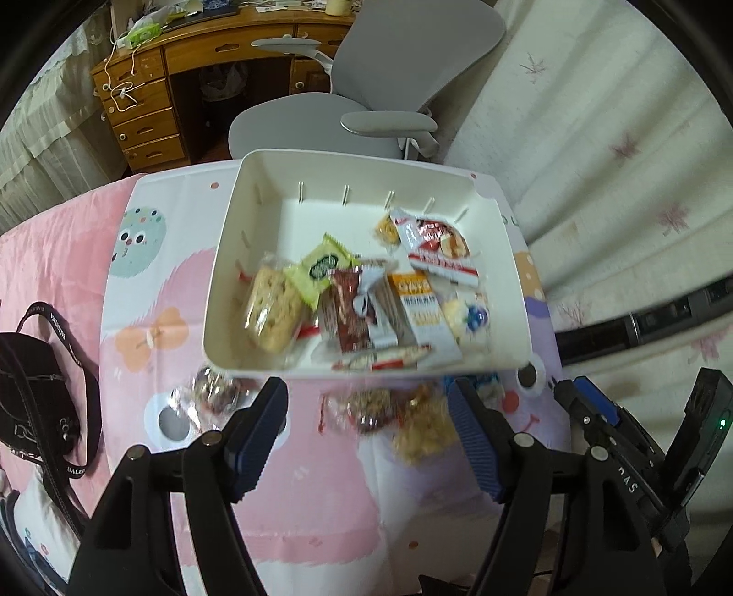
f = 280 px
<question>Give a pixel on a red-and-white packet, and its distance along the optical axis in metres. Answer "absent" if you can't see it.</question>
<answer>(435, 247), 0.318 m</answer>
<question>what depth is the white plastic bin at pixel (366, 165) at
Answer "absent" if you can't see it.</question>
<answer>0.305 m</answer>
<question>Which of point (378, 150) or the green packet is the shorter distance from the camera? Answer "absent" if you can't see it.</question>
<answer>The green packet</answer>
<question>Estimate depth: point (494, 397).</question>
<answer>0.306 m</answer>
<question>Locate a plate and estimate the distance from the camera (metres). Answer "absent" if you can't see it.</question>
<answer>absent</answer>
<question>Is a grey office chair in the frame? Write 1 for yes and 0 for no.</question>
<answer>1</answer>
<question>Measure the straight-line distance from point (444, 207) to point (266, 493).</question>
<answer>0.431 m</answer>
